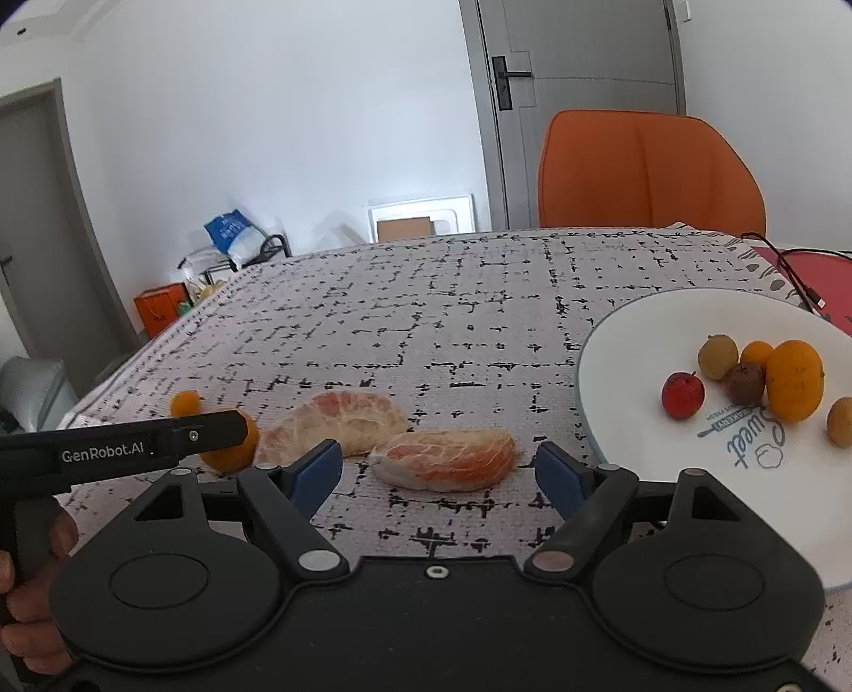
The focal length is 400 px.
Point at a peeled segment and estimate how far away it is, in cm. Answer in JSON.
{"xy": [451, 460], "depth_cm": 16.9}
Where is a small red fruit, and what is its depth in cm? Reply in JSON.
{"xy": [681, 390], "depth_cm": 17.3}
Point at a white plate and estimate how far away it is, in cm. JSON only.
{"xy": [661, 447], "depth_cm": 16.7}
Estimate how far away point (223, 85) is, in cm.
139.7
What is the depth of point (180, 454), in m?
0.142
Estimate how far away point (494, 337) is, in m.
0.275
